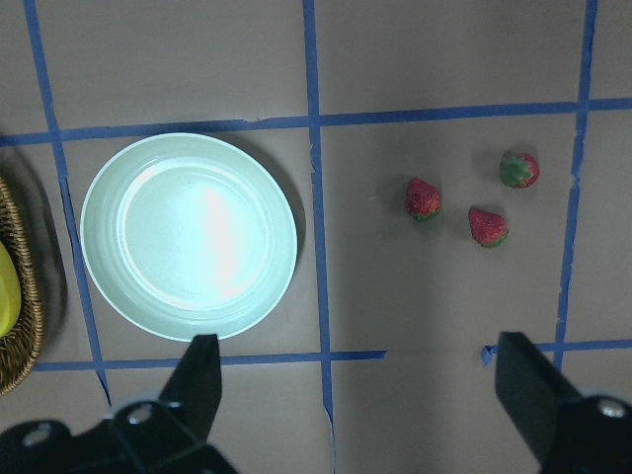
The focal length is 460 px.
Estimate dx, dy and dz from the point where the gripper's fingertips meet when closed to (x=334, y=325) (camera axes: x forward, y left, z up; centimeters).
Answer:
(30.7, 0.1, -5.3)

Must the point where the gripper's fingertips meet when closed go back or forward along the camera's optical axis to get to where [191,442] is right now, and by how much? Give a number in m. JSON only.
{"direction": "back", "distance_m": 0.070}

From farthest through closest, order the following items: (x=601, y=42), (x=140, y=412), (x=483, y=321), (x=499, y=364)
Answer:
(x=483, y=321), (x=601, y=42), (x=499, y=364), (x=140, y=412)

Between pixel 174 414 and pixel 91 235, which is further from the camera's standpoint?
pixel 91 235

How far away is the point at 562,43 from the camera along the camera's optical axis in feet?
1.298

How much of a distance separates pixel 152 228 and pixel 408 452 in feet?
1.181

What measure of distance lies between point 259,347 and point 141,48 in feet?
0.986

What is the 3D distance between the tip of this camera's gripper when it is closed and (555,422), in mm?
66

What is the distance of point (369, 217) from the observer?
43.7 centimetres

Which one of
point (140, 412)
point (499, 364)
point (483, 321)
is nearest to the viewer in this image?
point (140, 412)

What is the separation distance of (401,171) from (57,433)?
368 mm

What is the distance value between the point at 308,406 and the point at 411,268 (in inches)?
7.32

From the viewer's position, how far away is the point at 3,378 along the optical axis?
45.5 cm

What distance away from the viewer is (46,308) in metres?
0.466

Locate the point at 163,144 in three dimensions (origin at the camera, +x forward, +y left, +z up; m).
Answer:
(0.406, 0.141, 0.079)

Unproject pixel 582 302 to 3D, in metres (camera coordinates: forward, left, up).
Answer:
(0.458, -0.256, -0.067)

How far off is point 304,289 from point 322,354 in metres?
0.073

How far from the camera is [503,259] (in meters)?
0.447

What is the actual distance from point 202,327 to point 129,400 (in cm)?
12.9

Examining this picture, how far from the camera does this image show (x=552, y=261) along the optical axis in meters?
0.447

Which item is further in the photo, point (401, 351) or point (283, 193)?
point (401, 351)

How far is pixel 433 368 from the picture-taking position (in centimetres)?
47.8

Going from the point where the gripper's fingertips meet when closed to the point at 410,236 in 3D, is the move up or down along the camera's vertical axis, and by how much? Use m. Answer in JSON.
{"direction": "up", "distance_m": 0.037}

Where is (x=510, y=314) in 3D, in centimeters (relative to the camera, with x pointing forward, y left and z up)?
(46.2, -18.6, -8.0)

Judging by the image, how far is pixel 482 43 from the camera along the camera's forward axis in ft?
1.301

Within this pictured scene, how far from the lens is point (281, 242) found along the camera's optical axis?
429 millimetres

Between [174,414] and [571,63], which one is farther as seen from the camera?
[571,63]
